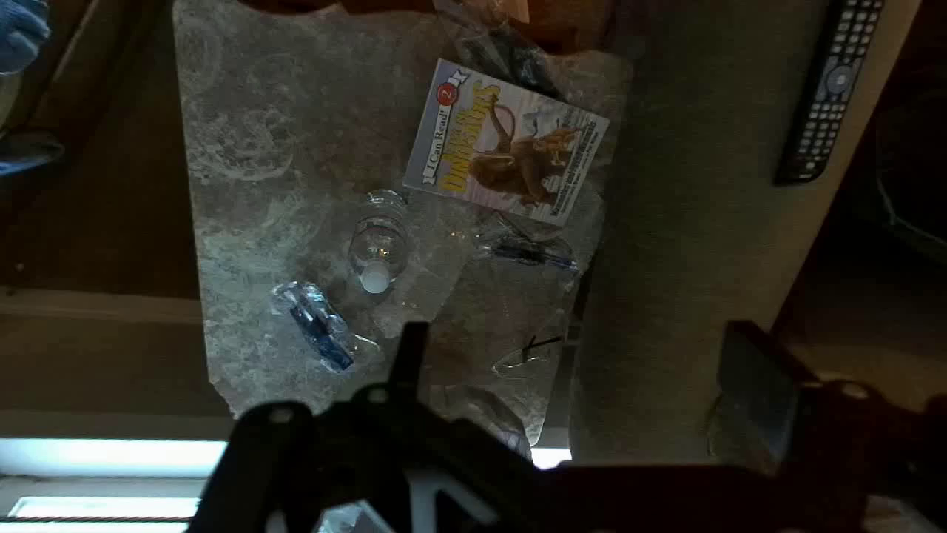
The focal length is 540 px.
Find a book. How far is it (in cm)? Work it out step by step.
Location: (507, 141)
Edge pixels: (421, 121), (583, 179)
Span in the image = √((583 - 421)² + (179 - 121)²) = 172 px
Actual span ≈ 22.3 cm
Distance = focal length × actual span / span in the image = 540 × 22.3 / 172 = 70.0 cm
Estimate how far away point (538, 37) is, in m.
0.764
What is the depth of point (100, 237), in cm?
126.8
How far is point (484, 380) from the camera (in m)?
0.856
